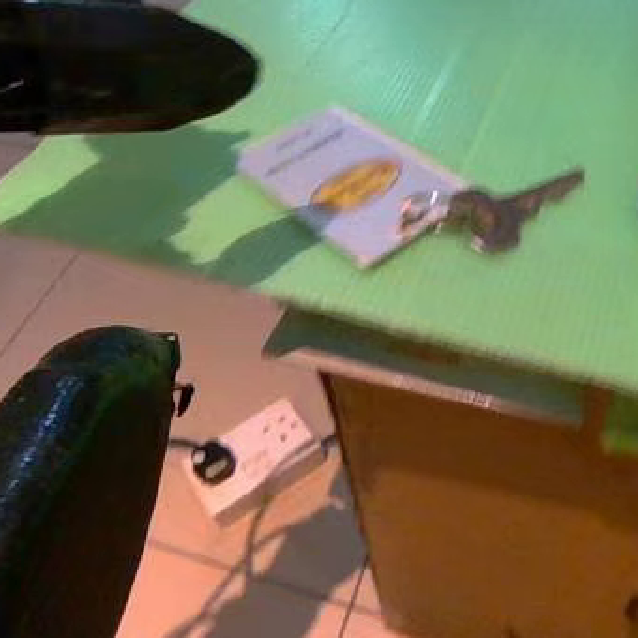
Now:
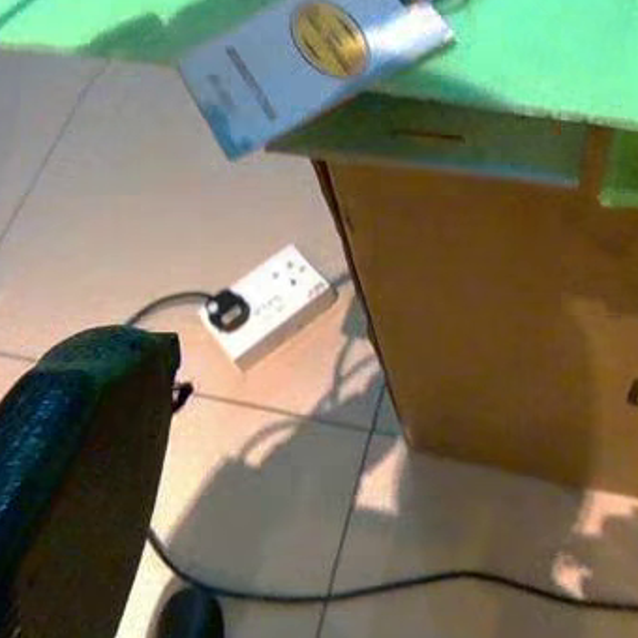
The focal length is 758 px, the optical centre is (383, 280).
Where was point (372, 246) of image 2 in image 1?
[364, 435]
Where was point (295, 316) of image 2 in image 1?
[281, 473]
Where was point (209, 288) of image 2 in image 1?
[197, 437]
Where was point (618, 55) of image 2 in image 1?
[625, 310]
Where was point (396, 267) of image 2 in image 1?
[388, 457]
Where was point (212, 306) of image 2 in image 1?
[198, 457]
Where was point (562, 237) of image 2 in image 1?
[560, 452]
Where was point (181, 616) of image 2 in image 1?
out of view
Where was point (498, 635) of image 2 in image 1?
out of view
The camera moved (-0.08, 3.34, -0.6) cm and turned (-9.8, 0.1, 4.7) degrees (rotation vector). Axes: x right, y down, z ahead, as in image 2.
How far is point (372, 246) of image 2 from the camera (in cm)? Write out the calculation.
Match in image 1: (364, 435)
Lens distortion: small
Corrected for the turn = (364, 435) rotated by (9.8, -0.1, -4.7) degrees = (370, 304)
Shift in y = 304 - 246 = 58 px
Pixels from centre = 304 - 280 = 24 px
Depth = (focal length * move down - pixels from centre * move ahead) / shift = (758 * 3.34 - 24 * (-0.6)) / 58 = (2531.72 - (-14.4)) / 58 = 2546.12 / 58 = 43.9 cm
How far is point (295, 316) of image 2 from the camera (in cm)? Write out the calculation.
Match in image 1: (281, 473)
Lens distortion: small
Corrected for the turn = (281, 473) rotated by (9.8, -0.1, -4.7) degrees = (293, 347)
Shift in y = 347 - 316 = 31 px
Pixels from centre = 347 - 280 = 67 px
Depth = (focal length * move down - pixels from centre * move ahead) / shift = (758 * 3.34 - 67 * (-0.6)) / 31 = (2531.72 - (-40.2)) / 31 = 2571.92 / 31 = 83.0 cm
